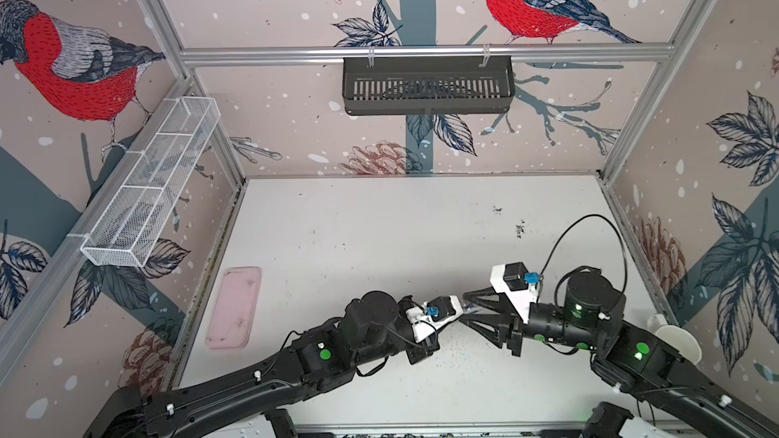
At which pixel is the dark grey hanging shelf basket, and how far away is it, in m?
(371, 85), 0.973 m
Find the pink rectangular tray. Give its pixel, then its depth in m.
(230, 324), 0.903 m
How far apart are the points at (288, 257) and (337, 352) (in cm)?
55.5
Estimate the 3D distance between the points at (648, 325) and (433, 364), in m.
0.480
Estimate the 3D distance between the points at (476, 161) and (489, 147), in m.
0.065
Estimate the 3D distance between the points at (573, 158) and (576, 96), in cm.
23.7
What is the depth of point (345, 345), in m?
0.564
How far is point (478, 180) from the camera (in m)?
1.282
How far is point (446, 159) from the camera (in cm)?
125.5
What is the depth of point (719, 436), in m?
0.462
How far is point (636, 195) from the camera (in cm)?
112.7
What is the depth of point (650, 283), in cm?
104.0
